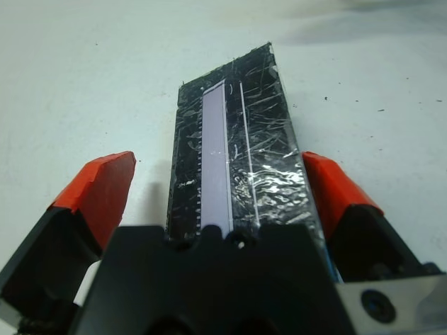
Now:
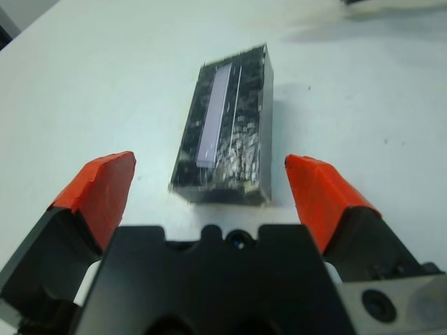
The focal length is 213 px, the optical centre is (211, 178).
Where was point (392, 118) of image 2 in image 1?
out of view
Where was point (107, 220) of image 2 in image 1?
on the gripper
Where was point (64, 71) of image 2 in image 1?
out of view
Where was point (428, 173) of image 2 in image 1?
out of view
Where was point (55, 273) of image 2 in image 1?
on the gripper
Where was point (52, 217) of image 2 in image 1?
on the gripper
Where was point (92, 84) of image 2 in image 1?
out of view
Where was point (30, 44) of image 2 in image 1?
out of view
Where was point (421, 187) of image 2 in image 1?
out of view
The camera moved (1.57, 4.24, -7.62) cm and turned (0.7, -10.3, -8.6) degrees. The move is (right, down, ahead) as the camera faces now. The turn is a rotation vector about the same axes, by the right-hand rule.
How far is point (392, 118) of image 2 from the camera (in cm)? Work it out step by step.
In image 1: out of view, so can't triangulate
Depth ~ 15.3 cm
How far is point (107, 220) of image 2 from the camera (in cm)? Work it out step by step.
In image 1: it moves with the camera, so can't triangulate
Depth ~ 8.9 cm
